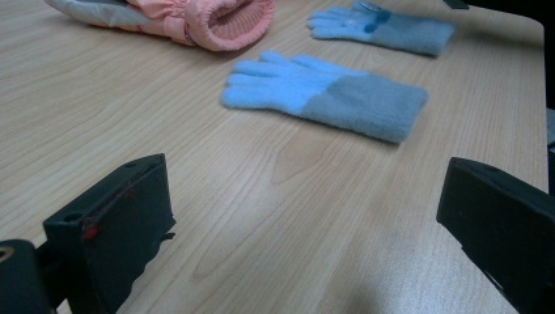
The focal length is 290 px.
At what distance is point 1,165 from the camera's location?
15.4 cm

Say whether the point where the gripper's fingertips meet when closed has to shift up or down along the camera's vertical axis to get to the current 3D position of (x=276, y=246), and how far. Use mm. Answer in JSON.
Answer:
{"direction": "down", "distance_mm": 33}

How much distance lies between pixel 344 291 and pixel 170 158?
0.113 m

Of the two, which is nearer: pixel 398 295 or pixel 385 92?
pixel 398 295

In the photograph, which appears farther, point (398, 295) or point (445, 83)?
point (445, 83)

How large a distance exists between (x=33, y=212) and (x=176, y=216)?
0.068 meters

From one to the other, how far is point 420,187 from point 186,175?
127 mm

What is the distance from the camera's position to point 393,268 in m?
0.122

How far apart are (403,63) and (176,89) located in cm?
19.2

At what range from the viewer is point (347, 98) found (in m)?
0.185

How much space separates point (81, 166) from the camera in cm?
15.5

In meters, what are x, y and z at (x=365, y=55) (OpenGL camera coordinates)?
(0.079, 0.092, -0.255)

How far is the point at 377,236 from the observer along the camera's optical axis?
133 mm

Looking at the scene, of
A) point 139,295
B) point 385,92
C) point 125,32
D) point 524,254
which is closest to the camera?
point 524,254

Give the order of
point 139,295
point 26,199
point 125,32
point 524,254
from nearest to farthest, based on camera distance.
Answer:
point 524,254 → point 139,295 → point 26,199 → point 125,32

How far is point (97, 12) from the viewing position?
25.6 cm

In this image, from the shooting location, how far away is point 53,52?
24.0 cm

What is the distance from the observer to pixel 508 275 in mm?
67

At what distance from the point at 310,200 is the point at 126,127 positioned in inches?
4.89

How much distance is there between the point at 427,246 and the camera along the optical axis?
13.0 cm

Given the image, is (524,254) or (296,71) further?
(296,71)

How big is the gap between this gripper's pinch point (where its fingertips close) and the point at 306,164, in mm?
50

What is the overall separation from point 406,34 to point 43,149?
29.6 cm

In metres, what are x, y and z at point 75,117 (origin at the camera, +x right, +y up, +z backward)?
(-0.132, 0.026, -0.183)

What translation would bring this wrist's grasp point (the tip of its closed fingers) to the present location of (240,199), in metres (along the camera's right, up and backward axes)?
(-0.029, -0.014, -0.031)

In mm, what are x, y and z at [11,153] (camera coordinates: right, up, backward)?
(-151, 2, -160)

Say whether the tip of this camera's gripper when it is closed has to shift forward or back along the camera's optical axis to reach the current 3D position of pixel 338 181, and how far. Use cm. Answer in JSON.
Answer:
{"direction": "forward", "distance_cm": 4.1}
